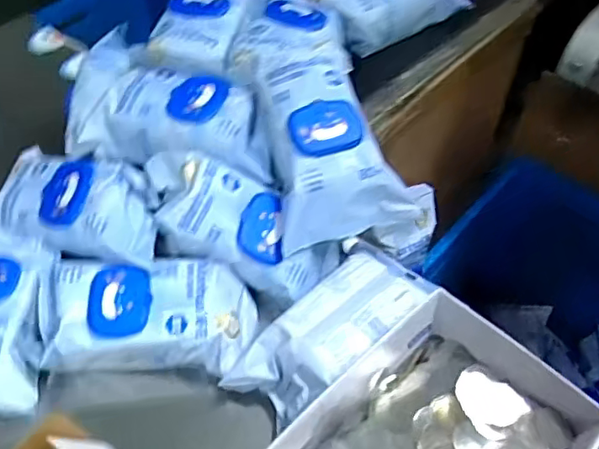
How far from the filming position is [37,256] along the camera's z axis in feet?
2.305

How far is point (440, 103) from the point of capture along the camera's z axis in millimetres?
1198

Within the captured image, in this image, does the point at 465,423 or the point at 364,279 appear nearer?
the point at 465,423

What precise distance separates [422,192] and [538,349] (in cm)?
86.7

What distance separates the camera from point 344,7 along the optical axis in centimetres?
88.3

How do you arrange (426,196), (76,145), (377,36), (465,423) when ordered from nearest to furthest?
(465,423) < (76,145) < (377,36) < (426,196)

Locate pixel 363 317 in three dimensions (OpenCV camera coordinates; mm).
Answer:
(69, 100, 656)

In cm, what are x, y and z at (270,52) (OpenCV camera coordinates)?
(-3.6, -21.4, 75.9)

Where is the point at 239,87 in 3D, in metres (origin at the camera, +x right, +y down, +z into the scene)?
(-0.076, -0.173, 0.767)

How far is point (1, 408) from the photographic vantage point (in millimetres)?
614

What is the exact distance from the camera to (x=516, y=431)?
23.40 inches

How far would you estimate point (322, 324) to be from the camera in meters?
0.644

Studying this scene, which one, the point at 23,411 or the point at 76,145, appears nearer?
the point at 23,411

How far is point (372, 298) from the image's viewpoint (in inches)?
26.40

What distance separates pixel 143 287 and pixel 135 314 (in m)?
0.034

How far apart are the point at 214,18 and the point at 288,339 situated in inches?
18.19

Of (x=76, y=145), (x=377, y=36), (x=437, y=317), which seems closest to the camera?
(x=437, y=317)

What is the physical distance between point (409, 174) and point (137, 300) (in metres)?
0.744

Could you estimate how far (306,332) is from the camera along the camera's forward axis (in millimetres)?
638

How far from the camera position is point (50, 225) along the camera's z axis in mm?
695

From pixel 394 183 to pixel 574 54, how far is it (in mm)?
398

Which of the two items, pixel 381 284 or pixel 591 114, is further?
pixel 591 114

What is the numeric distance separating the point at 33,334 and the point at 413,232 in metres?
0.597
